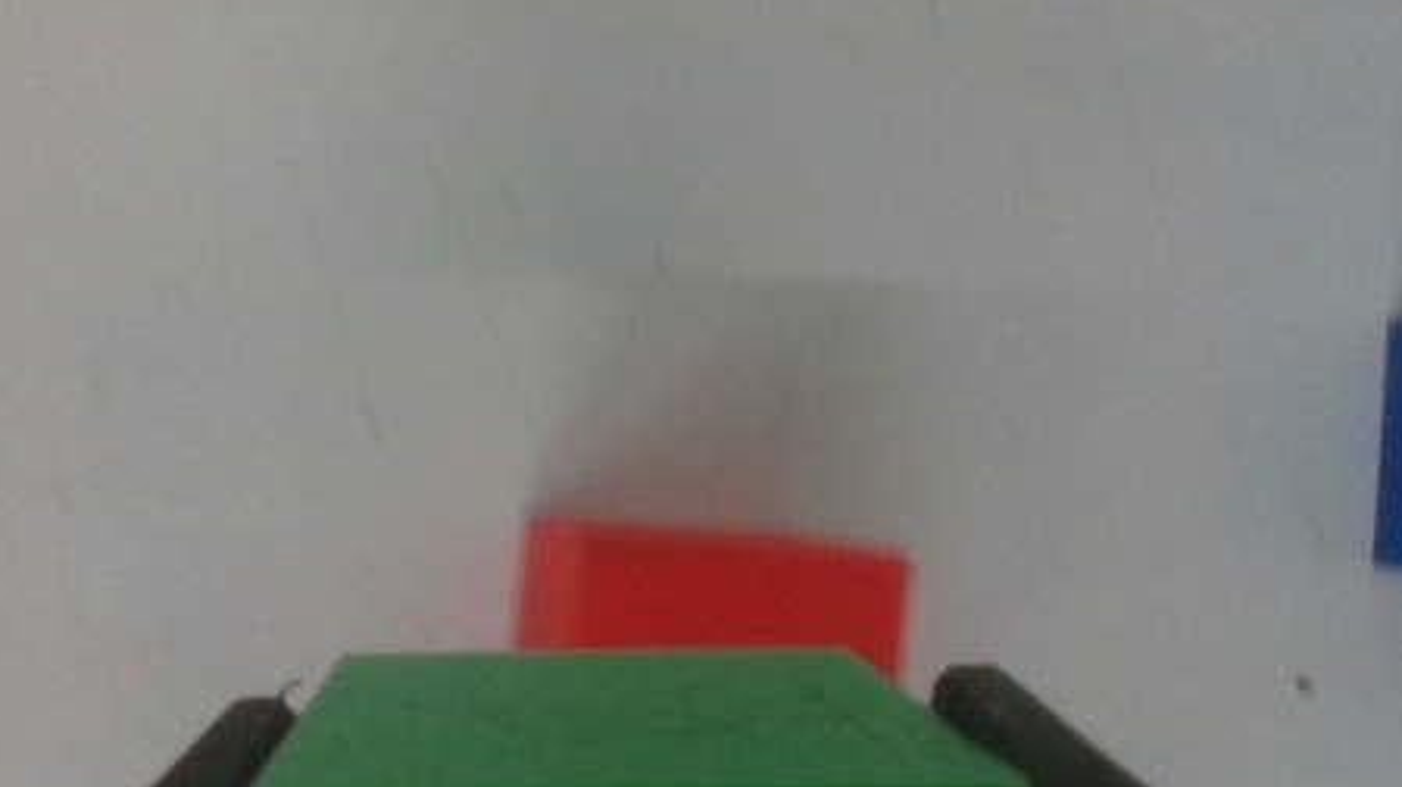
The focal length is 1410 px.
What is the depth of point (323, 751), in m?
0.099
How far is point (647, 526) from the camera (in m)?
0.247
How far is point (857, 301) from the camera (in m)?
0.255
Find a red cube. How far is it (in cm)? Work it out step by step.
Location: (632, 585)
Endpoints: (523, 582), (906, 610)
Size in pixels = sqrt((906 - 523)^2 + (610 - 582)^2) = 384 px
True size ≈ 6.8 cm
Distance from the camera = focal length * true size / size in pixels = 1410 * 6.8 / 384 = 25.0 cm
